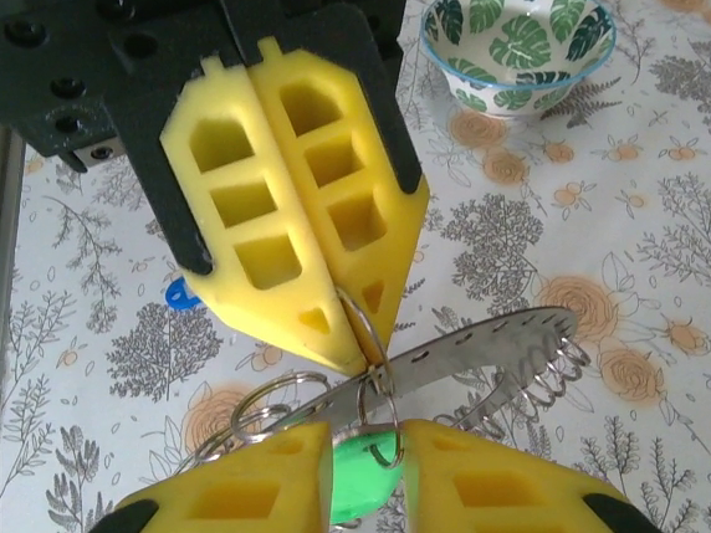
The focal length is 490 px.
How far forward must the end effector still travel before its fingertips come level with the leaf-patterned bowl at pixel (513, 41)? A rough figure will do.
33 cm

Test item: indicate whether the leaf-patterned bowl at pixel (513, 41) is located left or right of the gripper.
right

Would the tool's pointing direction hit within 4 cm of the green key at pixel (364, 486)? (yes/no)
yes

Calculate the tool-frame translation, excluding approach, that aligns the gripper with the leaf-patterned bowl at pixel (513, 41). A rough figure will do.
12 cm right, 7 cm up

